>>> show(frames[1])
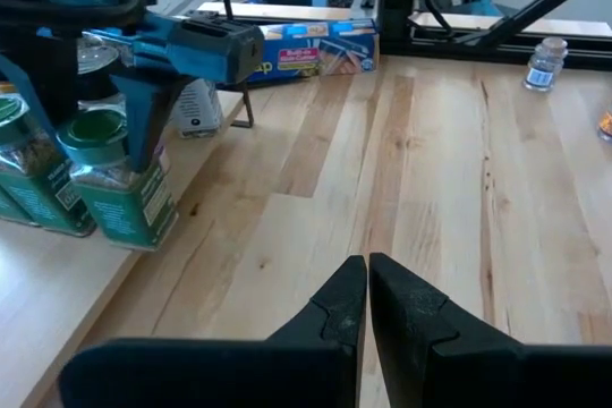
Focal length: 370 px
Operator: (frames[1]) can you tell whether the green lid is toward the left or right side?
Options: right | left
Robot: left
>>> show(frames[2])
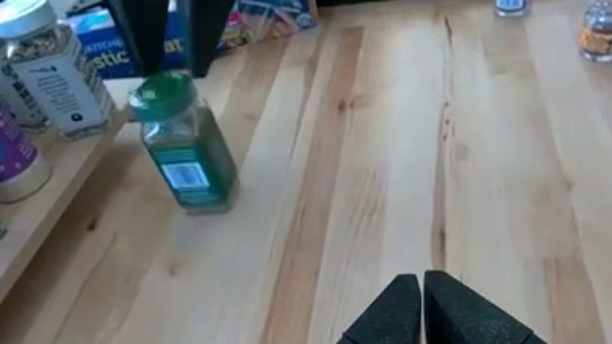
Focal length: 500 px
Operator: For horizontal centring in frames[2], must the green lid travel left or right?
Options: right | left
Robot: right
